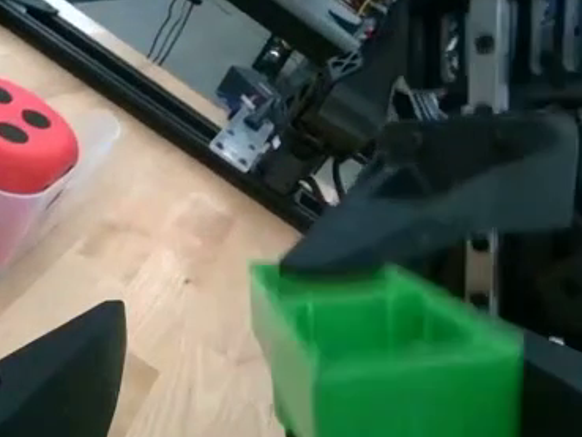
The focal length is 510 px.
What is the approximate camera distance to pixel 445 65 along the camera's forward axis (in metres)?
0.174

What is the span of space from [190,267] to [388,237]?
0.293 meters

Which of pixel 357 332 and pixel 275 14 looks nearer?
pixel 357 332

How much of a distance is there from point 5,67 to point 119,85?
113mm

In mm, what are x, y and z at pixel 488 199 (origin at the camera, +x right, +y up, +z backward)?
(50, 5, -138)

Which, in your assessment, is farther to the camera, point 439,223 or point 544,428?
point 439,223

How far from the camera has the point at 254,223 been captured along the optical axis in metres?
0.516

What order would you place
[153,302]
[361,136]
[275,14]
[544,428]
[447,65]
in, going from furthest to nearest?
1. [275,14]
2. [361,136]
3. [153,302]
4. [447,65]
5. [544,428]

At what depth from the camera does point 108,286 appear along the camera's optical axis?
328mm

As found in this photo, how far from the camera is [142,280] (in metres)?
0.354

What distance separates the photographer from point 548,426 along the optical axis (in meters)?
0.076

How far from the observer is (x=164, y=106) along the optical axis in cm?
56.8

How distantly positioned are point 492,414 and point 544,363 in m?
0.011

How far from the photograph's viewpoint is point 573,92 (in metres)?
0.157

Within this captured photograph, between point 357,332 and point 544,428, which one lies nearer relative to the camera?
point 544,428

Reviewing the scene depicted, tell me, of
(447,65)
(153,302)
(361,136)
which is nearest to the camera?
(447,65)

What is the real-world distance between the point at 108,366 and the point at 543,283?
0.436 feet

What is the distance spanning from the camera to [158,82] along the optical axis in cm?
62.3

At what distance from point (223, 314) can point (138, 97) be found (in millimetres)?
276

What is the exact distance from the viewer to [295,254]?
11.7 centimetres

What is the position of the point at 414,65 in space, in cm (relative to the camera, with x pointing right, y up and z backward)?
(4.1, 5.2, -18.0)

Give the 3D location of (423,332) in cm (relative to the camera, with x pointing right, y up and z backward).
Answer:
(2.5, -2.2, -10.2)
